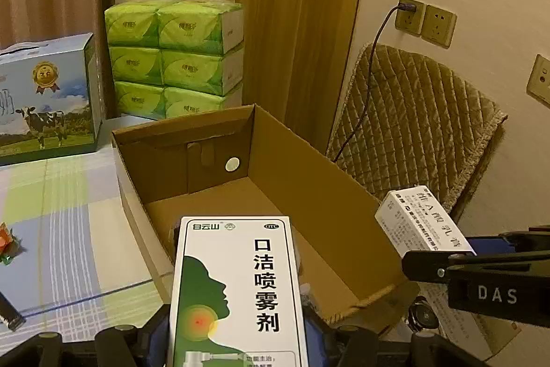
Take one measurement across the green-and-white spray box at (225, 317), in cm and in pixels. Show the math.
Real size: about 5.3 cm
Edge pixels: (170, 317), (302, 317)
Size in pixels = 302 - 170 = 132 px
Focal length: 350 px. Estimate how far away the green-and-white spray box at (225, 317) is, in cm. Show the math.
Depth = focal length * real size / size in pixels = 350 * 5.3 / 132 = 14.1 cm
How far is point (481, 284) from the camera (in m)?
0.125
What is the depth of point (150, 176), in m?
0.472
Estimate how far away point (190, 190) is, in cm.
52.0
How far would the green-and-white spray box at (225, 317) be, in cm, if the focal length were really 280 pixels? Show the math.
Depth = focal length * real size / size in pixels = 280 * 5.3 / 132 = 11.2 cm
